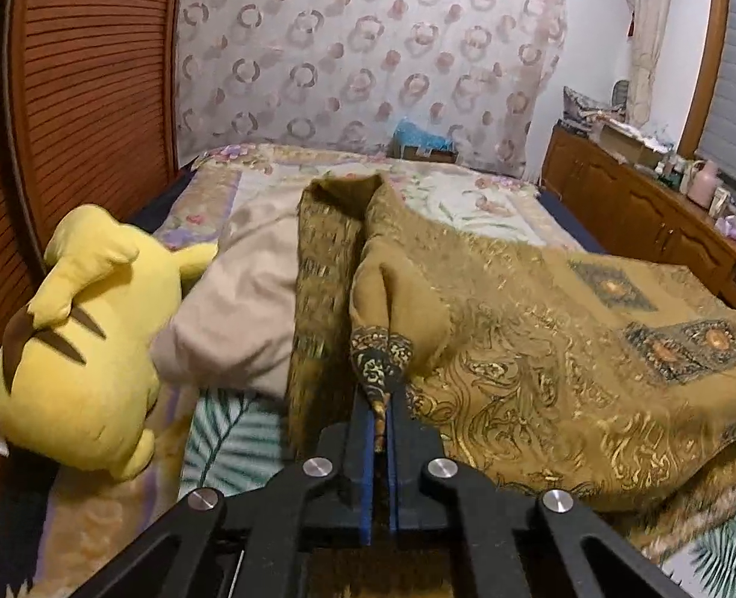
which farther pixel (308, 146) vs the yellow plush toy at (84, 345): pixel (308, 146)
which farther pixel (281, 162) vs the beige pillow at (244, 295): pixel (281, 162)
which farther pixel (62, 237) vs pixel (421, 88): pixel (421, 88)
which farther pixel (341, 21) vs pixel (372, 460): pixel (341, 21)
